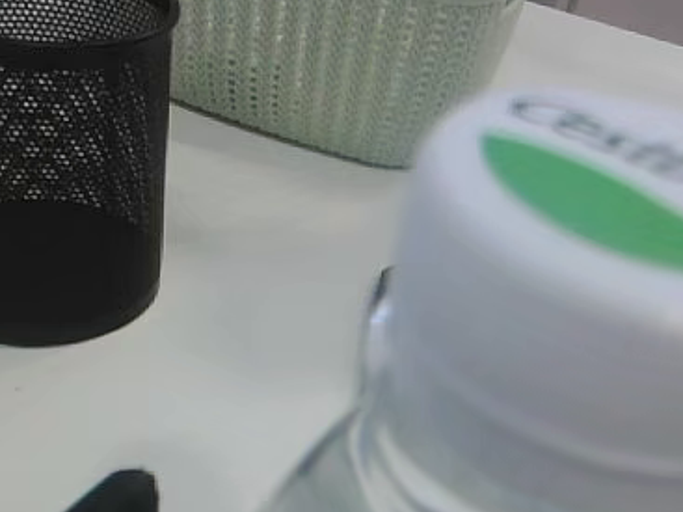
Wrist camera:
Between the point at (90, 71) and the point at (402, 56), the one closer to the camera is the point at (90, 71).
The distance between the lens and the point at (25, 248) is 10.8 inches.
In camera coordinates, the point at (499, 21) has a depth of 16.0 inches.
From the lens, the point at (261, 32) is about 16.0 inches away.
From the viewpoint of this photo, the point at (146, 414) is 10.9 inches away.
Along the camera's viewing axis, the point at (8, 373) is 11.1 inches out.
